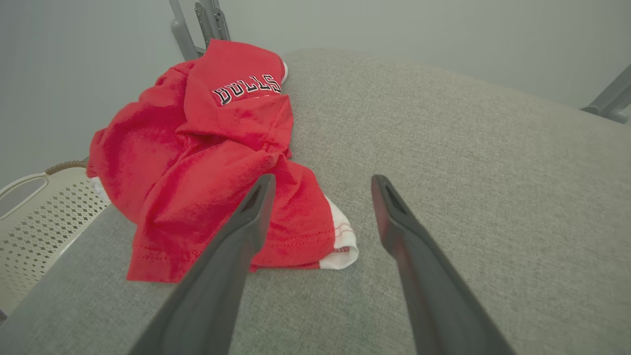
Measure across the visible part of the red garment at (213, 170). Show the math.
Physical span ≈ 12.5 cm
Edges: (113, 203), (288, 146)
Span in pixels = √((288 - 113)² + (203 - 146)²) = 184 px
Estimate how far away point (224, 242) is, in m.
0.07
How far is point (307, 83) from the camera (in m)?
0.27
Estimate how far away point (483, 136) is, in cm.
21.2
